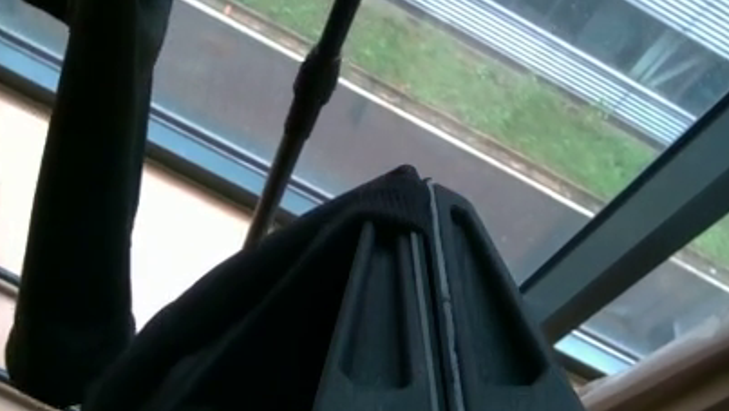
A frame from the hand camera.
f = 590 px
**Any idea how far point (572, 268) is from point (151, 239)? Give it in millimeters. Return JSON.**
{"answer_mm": 892}

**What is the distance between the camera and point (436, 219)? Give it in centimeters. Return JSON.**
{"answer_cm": 10.5}

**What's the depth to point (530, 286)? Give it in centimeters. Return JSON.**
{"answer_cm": 136.2}

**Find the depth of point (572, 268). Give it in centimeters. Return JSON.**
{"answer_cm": 121.9}

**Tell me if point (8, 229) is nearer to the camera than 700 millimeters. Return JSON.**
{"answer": false}

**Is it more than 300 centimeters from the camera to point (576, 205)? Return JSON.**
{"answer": false}

